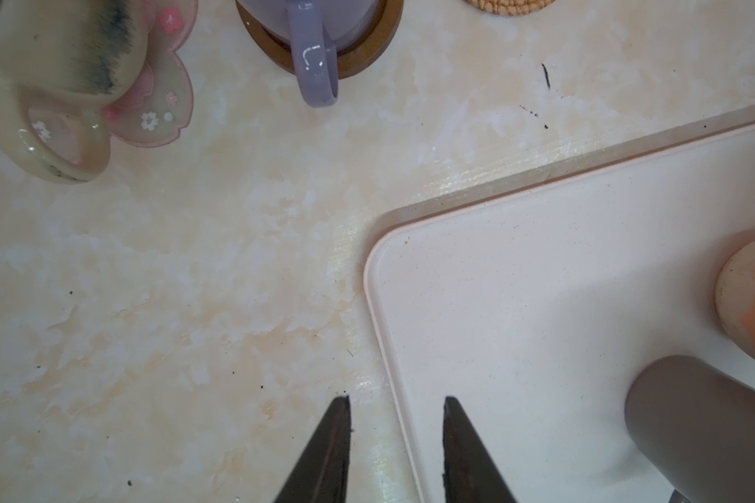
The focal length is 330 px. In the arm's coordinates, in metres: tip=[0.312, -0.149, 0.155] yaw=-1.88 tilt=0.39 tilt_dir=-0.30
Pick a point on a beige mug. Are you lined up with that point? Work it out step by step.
Beige mug: at (36, 34)
Going straight down, the gripper lands at: (391, 283)
Error right in the picture ≈ -0.155 m
Error up in the picture ≈ 0.123 m
Picture right, in the arm's axes = (cos(yaw), sin(yaw)) = (cos(-1.88), sin(-1.88)) = (-0.304, -0.953)
Picture up, in the arm's axes = (-sin(yaw), cos(yaw)) = (0.953, -0.304)
Move = error right × picture right + error up × picture up = -0.155 × (-0.304, -0.953) + 0.123 × (0.953, -0.304) = (0.164, 0.110) m
Goal = tip + move = (0.312, -0.149) + (0.164, 0.110) = (0.476, -0.039) m
Length of the move = √(0.164² + 0.110²) = 0.197 m
Lined up (within 0.02 m)? 0.197 ≥ 0.02, so no
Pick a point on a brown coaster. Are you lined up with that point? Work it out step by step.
Brown coaster: at (357, 57)
Going straight down, the gripper lands at: (391, 283)
Error right in the picture ≈ -0.023 m
Error up in the picture ≈ 0.141 m
Picture right, in the arm's axes = (cos(yaw), sin(yaw)) = (cos(-1.88), sin(-1.88)) = (-0.304, -0.953)
Picture up, in the arm's axes = (-sin(yaw), cos(yaw)) = (0.953, -0.304)
Move = error right × picture right + error up × picture up = -0.023 × (-0.304, -0.953) + 0.141 × (0.953, -0.304) = (0.141, -0.021) m
Goal = tip + move = (0.312, -0.149) + (0.141, -0.021) = (0.453, -0.170) m
Length of the move = √(0.141² + (-0.021)²) = 0.143 m
Lined up (within 0.02 m)? 0.143 ≥ 0.02, so no
